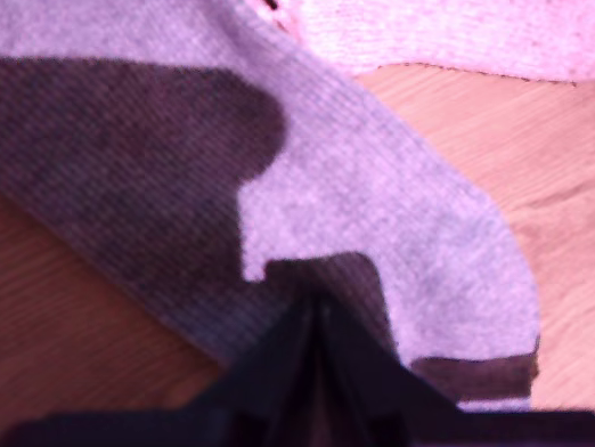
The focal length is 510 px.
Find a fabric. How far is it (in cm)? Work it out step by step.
Pixel: (201, 157)
Edge pixels: (129, 292), (339, 74)
Span in the image = √((339 − 129)² + (292 − 74)²) = 303 px
Real span ≈ 7.6 cm
Distance from the camera = focal length × real span / span in the image = 510 × 7.6 / 303 = 12.8 cm
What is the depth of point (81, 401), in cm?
12.0
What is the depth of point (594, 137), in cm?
16.4
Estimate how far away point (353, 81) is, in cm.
13.6
